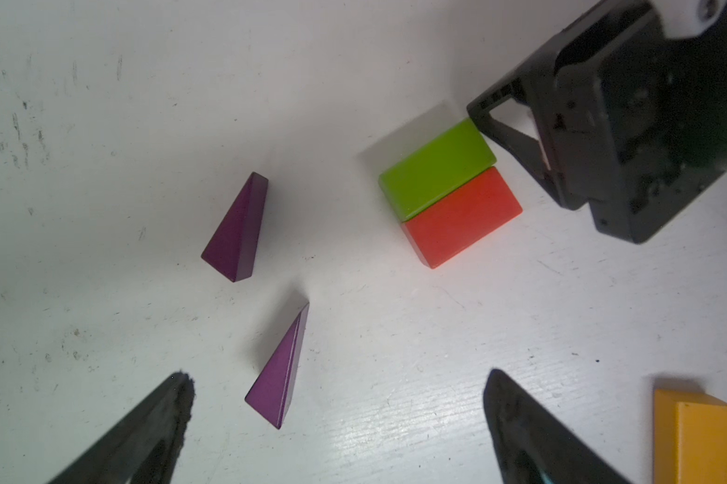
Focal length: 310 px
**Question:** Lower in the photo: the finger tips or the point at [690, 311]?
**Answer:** The finger tips.

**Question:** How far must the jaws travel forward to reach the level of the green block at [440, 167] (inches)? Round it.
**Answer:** 4 in.

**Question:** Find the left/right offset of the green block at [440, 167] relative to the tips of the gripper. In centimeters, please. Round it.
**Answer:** Right: 6 cm.

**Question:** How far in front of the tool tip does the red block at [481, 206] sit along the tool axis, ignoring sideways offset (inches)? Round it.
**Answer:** 4 in.

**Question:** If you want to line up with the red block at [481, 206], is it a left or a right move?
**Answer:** Right.

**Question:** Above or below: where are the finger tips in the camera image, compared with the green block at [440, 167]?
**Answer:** Below.

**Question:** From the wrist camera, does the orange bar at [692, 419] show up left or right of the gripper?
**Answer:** Right.

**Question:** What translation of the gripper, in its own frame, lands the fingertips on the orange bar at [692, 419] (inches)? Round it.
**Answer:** Right: 8 in, down: 3 in, forward: 2 in.

